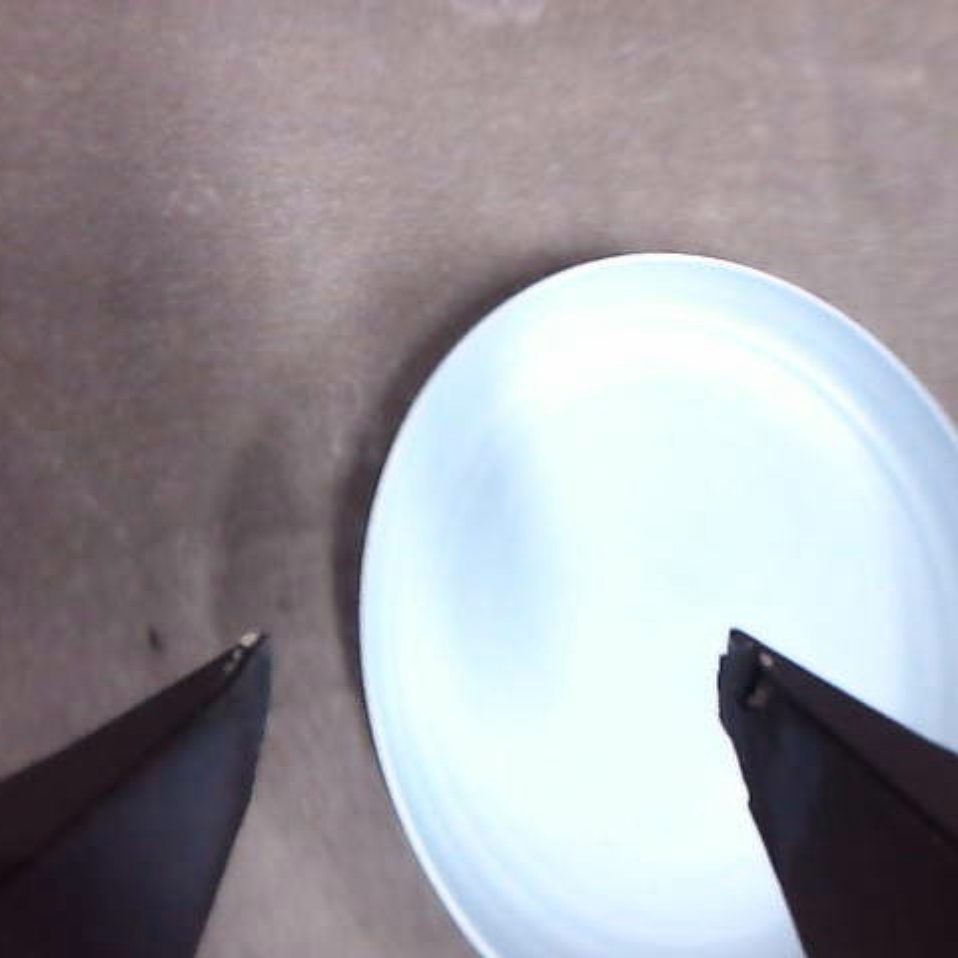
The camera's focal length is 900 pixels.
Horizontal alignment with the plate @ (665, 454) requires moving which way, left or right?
right
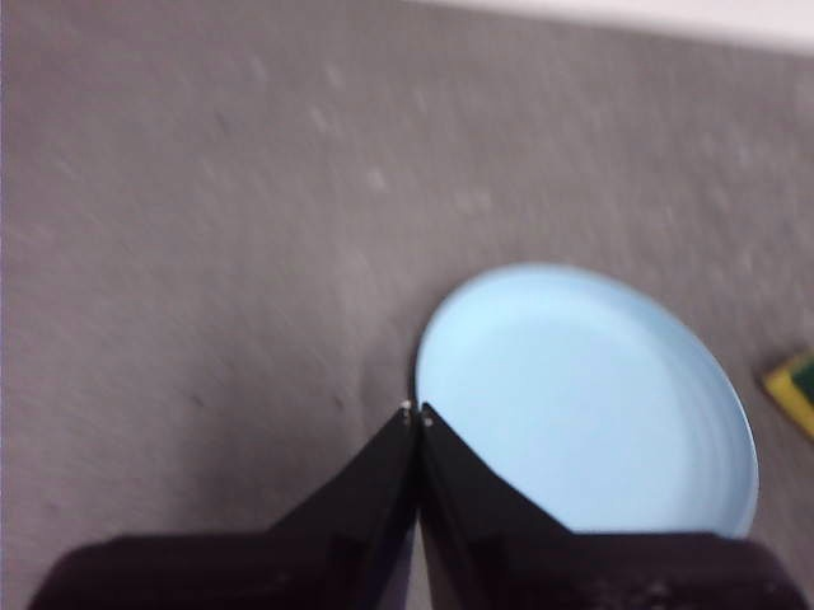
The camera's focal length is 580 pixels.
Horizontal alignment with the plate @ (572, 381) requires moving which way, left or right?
right
